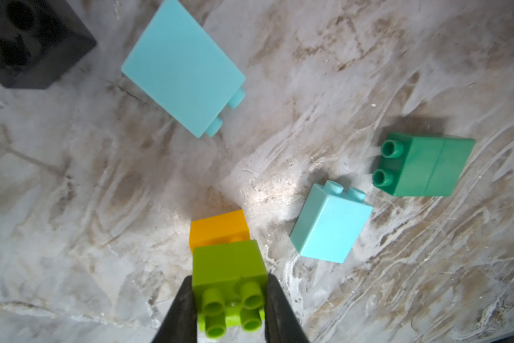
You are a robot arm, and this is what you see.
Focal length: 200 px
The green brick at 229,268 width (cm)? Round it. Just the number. 3
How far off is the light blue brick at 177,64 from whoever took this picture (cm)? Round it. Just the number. 8
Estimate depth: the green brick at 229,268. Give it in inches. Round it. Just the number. 3
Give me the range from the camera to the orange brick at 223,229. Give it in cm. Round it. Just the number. 11
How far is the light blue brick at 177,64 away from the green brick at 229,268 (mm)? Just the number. 81
